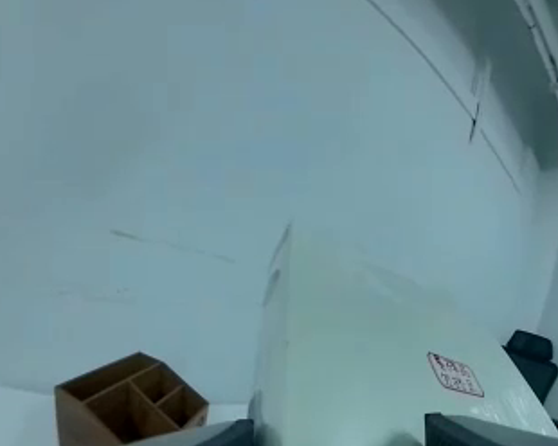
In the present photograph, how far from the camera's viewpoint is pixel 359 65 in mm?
911

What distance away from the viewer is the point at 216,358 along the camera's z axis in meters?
0.719

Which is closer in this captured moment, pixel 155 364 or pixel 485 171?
pixel 155 364

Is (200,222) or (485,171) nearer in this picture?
(200,222)

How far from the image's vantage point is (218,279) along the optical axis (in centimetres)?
73.2

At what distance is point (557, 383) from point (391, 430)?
7.941 ft

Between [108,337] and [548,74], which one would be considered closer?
[108,337]

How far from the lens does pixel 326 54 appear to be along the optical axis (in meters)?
0.854

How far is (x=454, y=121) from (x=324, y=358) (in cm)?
146.8

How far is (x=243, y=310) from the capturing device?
758mm

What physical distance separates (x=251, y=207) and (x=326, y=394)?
698 mm

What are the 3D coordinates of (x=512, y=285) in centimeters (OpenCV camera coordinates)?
(176.8, 40.1, 156.9)

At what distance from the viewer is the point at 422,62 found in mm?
1055

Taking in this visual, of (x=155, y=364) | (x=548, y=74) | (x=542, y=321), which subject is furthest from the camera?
(x=542, y=321)

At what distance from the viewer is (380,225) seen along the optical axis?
3.190 ft

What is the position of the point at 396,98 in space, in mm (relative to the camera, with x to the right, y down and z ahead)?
(433, -509, 991)

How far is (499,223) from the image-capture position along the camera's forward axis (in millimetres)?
1424

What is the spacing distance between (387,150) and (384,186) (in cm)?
13.9

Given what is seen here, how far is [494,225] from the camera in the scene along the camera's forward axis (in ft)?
4.554

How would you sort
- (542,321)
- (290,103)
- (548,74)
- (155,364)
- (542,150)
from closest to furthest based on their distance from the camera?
(155,364) → (290,103) → (548,74) → (542,321) → (542,150)

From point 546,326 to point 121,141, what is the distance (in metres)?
2.657

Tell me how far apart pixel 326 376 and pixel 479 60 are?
2.013 meters

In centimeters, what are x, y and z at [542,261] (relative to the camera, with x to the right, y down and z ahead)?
(210.2, 20.4, 155.8)
